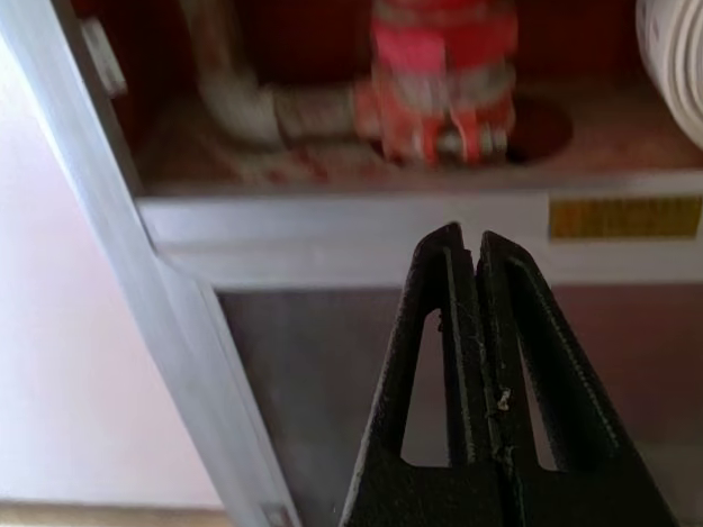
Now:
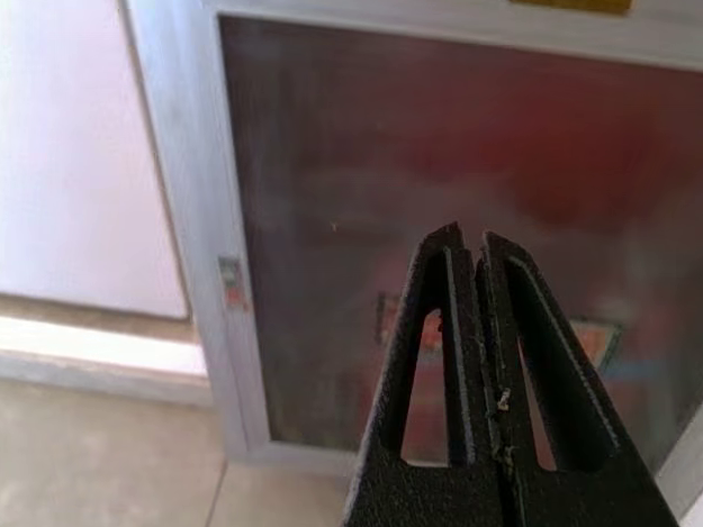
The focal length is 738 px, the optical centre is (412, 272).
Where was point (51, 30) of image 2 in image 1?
[62, 264]
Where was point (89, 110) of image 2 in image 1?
[113, 332]
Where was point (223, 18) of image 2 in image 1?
[222, 295]
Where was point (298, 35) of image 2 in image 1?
[309, 297]
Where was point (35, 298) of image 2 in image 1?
[89, 504]
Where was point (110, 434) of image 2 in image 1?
out of view
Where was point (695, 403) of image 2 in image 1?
out of view
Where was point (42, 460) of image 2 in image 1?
out of view
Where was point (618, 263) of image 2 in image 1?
out of view
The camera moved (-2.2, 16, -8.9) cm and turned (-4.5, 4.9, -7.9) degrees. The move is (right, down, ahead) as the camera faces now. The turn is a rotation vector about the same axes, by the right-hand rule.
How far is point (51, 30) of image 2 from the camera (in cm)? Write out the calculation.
In image 1: (62, 264)
Lens distortion: small
With the camera's turn undone = (62, 264) rotated by (4.5, -4.9, 7.9) degrees = (-12, 149)
Parallax in y = 149 - 30 = 119 px
Pixels from centre = 149 - 272 = -123 px
Depth = (focal length · move down - pixels from centre · move ahead) / parallax = (738 · 16 - (-123) · (-8.9)) / 119 = (11808 - 1094.7) / 119 = 10713.3 / 119 = 90.0 cm
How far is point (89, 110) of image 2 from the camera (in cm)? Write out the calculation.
In image 1: (113, 332)
Lens distortion: small
With the camera's turn undone = (113, 332) rotated by (4.5, -4.9, 7.9) degrees = (36, 228)
Parallax in y = 228 - 110 = 118 px
Pixels from centre = 228 - 272 = -44 px
Depth = (focal length · move down - pixels from centre · move ahead) / parallax = (738 · 16 - (-44) · (-8.9)) / 118 = (11808 - 391.6) / 118 = 11416.4 / 118 = 96.7 cm
